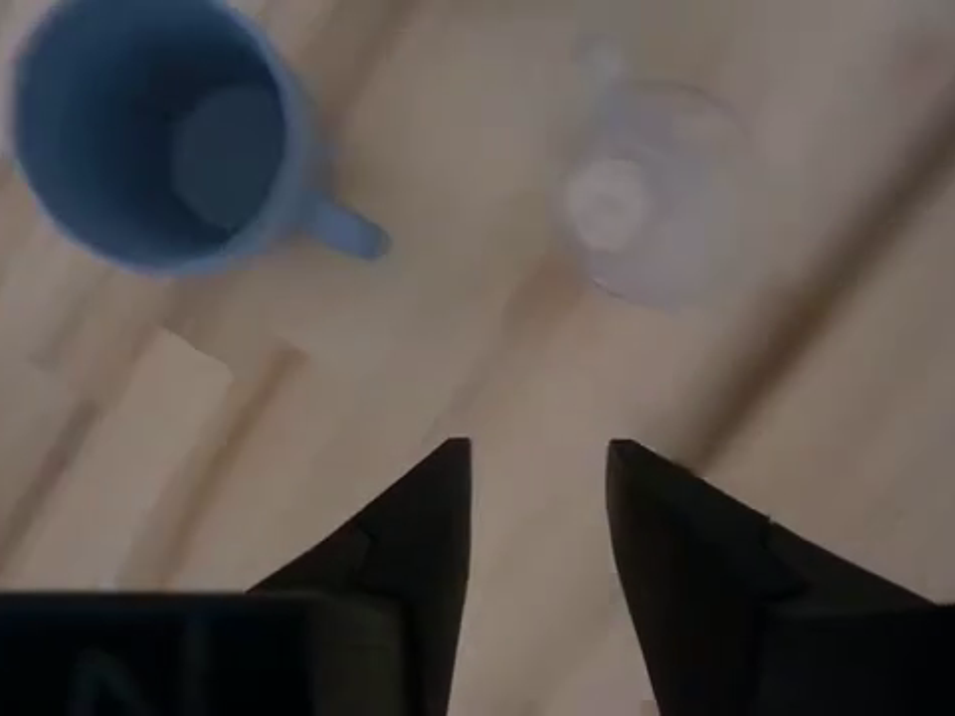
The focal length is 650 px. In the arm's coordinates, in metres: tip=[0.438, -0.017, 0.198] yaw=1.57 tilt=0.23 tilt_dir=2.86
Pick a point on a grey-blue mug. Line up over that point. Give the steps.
Grey-blue mug: pixel (160, 128)
Where the gripper would land: (481, 351)
Offset right in the image ≈ -0.133 m
Offset up in the image ≈ 0.096 m
Image right, in the arm's axes = (cos(yaw), sin(yaw)) = (cos(1.57), sin(1.57)) = (0.001, 1.000)
Image up, in the arm's axes = (-sin(yaw), cos(yaw)) = (-1.000, 0.001)
Move = offset right · image right + offset up · image up = -0.133 · (0.001, 1.000) + 0.096 · (-1.000, 0.001) = (-0.096, -0.133) m
Goal = tip + move = (0.438, -0.017) + (-0.096, -0.133) = (0.342, -0.150) m
Length of the move = √((-0.096)² + (-0.133)²) = 0.164 m
Lined up to begin with (within 0.02 m)? 0.164 ≥ 0.02, so no
